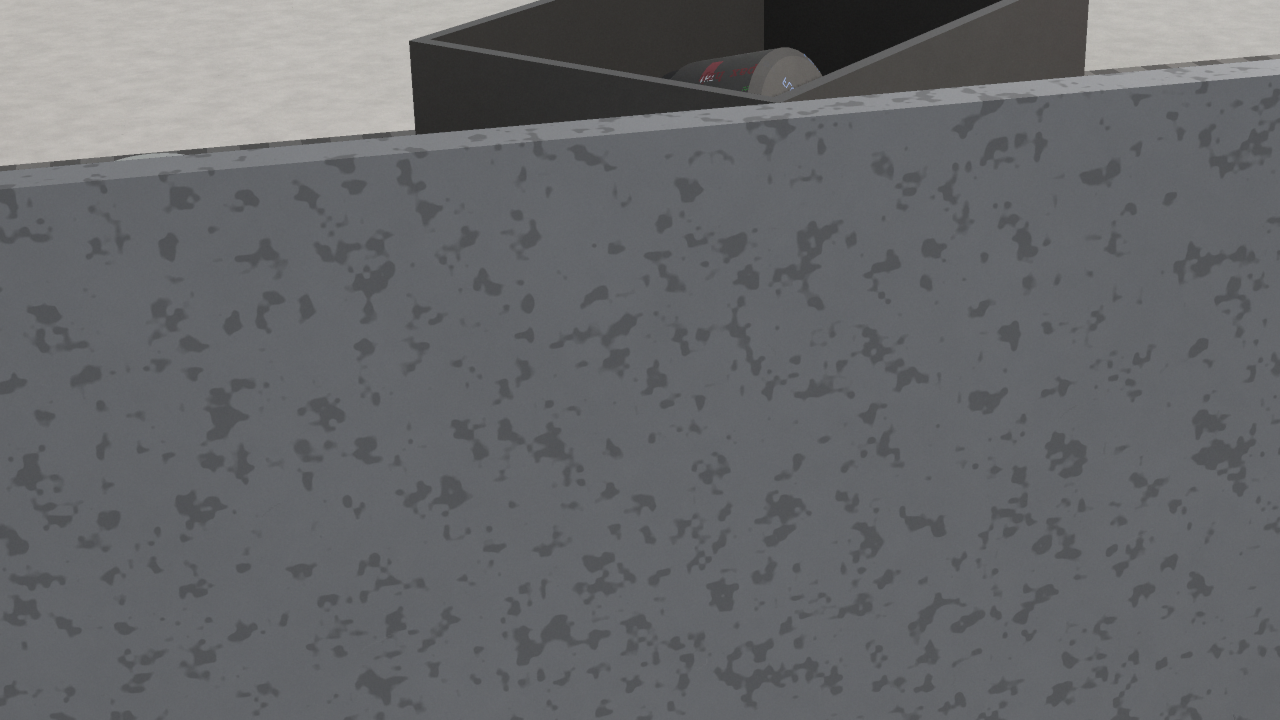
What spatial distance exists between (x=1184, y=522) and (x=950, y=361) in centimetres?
12.9

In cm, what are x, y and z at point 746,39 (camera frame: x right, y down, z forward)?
(7.8, -23.4, 147.0)

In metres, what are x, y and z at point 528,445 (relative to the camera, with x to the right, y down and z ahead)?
(-0.039, 0.030, 0.711)

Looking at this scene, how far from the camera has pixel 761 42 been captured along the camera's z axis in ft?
4.879

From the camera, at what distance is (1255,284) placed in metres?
0.755

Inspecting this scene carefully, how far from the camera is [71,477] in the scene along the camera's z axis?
0.676 m

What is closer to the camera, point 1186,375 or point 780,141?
point 780,141

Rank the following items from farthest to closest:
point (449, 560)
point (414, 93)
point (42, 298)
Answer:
point (414, 93) → point (449, 560) → point (42, 298)

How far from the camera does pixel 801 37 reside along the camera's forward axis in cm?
146.9

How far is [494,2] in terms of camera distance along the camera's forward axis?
4.957 m

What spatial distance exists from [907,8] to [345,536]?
0.819 meters

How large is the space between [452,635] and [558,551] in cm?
5.0

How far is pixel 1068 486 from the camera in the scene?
77.0cm

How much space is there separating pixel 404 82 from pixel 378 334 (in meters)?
3.666

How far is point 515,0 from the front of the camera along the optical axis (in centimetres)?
497.2

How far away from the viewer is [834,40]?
4.767 ft

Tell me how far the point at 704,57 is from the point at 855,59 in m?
0.111

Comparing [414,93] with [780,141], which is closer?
[780,141]

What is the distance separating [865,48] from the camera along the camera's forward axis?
1440mm

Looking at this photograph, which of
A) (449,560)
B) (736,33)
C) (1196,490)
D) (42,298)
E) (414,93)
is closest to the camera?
(42,298)

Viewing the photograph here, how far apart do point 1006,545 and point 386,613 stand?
0.239 metres

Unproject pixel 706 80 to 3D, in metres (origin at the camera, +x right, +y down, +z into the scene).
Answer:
(0.042, -0.178, 1.283)

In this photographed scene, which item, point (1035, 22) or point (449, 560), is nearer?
point (449, 560)
